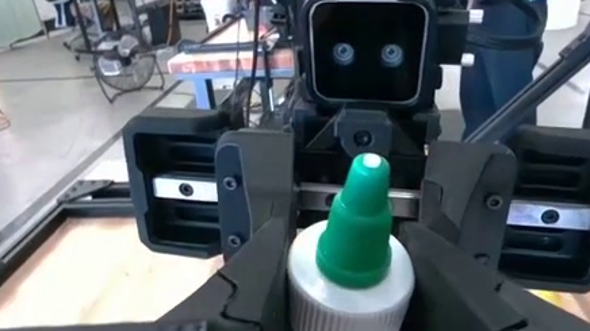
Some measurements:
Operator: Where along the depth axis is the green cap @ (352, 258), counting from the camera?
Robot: 81 mm
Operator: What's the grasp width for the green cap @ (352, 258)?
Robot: 12 mm
